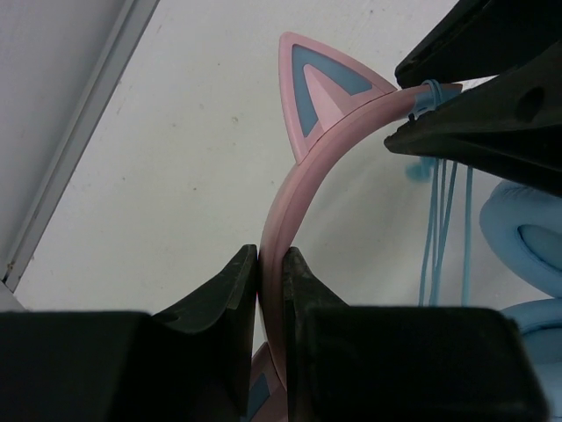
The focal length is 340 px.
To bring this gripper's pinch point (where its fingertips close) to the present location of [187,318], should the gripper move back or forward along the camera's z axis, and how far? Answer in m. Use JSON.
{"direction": "back", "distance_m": 0.077}

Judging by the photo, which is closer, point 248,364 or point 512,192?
point 248,364

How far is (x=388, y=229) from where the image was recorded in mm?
354

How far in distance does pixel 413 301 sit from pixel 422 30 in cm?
26.5

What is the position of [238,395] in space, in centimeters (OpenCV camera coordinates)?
(-1.1, 4.8, 8.8)

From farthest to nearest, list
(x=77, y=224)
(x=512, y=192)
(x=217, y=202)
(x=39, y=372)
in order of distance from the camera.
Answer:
(x=77, y=224), (x=217, y=202), (x=512, y=192), (x=39, y=372)

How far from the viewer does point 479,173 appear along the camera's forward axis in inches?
12.60

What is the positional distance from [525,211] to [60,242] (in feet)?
1.881

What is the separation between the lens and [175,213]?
43.5 centimetres

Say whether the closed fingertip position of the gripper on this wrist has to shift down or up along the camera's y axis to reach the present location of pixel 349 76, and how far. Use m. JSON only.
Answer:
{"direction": "up", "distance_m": 0.071}

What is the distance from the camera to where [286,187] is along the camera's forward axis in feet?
0.427

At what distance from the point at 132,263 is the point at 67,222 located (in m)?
0.127

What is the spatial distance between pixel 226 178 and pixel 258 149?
5.1 centimetres

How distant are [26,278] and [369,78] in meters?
0.635

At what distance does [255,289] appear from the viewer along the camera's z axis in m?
0.134

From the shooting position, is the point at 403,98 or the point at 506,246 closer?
the point at 403,98

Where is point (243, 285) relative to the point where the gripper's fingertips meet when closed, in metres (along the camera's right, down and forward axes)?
(-0.005, 0.006, -0.048)

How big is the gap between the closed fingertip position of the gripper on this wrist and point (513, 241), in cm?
13.4

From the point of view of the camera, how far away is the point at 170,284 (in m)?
0.454

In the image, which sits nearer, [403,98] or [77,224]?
[403,98]

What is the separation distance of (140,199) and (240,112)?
0.178 m

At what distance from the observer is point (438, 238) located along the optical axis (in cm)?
33.9

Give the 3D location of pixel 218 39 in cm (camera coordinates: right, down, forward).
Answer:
(-7.0, -19.0, 38.3)

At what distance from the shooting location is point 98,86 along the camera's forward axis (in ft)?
1.523

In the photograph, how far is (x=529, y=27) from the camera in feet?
0.384

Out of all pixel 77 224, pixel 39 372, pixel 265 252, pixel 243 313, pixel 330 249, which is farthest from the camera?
pixel 77 224

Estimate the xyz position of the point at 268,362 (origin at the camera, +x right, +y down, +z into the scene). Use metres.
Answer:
(-0.005, 0.061, 0.137)
